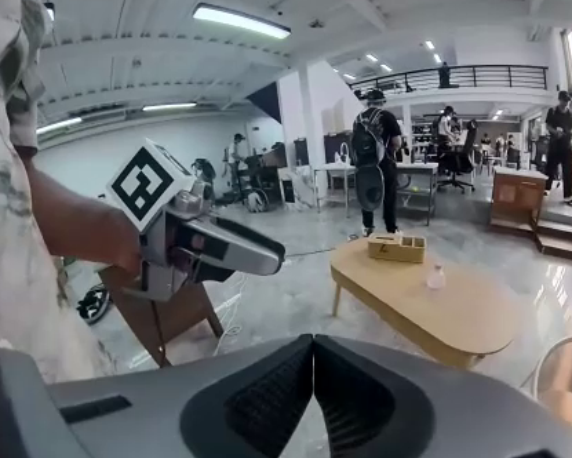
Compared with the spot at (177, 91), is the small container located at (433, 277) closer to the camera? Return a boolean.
true

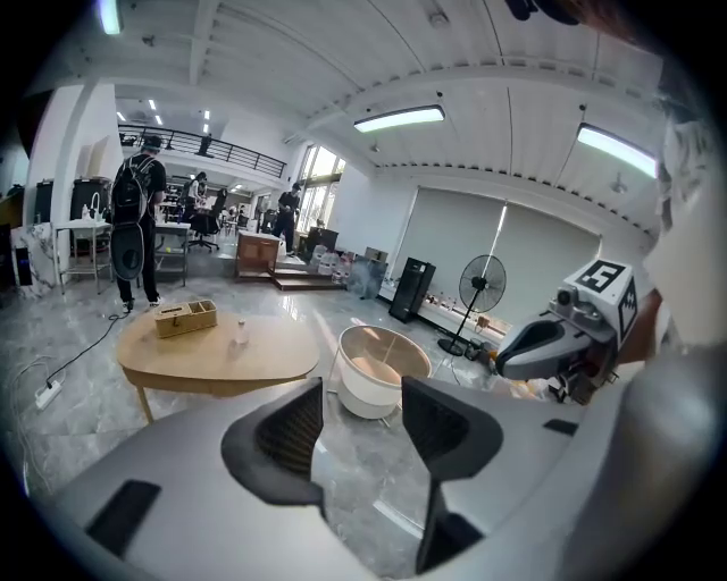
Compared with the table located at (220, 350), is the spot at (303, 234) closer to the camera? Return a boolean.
false

